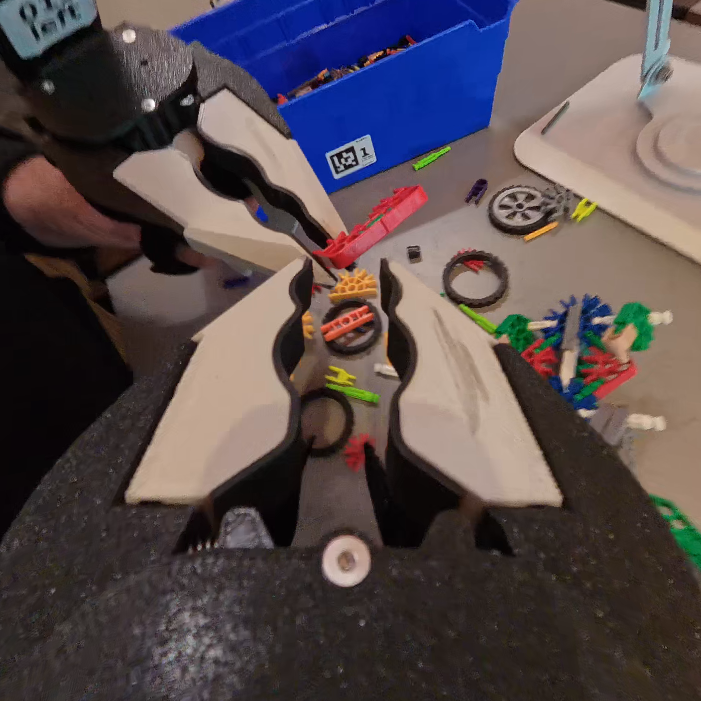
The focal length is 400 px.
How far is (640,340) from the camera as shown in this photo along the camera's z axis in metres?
0.192

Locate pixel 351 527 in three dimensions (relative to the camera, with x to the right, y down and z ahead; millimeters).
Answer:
(1, 99, 244)

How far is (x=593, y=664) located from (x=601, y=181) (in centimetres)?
33.3

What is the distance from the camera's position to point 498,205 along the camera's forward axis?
11.88 inches

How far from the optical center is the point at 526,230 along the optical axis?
0.946 ft

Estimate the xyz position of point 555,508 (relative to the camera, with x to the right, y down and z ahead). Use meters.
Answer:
(0.032, 0.024, 0.065)

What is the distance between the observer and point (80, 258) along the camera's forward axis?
399 millimetres

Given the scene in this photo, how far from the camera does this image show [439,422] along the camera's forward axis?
3.04 inches

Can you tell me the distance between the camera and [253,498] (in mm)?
71

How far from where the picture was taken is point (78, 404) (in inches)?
10.15

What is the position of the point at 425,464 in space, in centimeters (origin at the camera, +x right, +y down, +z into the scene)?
(1.3, 1.9, 7.1)

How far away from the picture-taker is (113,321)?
14.19 inches

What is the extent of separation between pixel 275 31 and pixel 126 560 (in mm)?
487

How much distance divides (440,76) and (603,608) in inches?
13.07

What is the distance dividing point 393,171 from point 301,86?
0.184m

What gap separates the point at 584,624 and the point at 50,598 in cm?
6.5

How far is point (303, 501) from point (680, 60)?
0.470 m

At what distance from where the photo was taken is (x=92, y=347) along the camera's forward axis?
0.297 meters
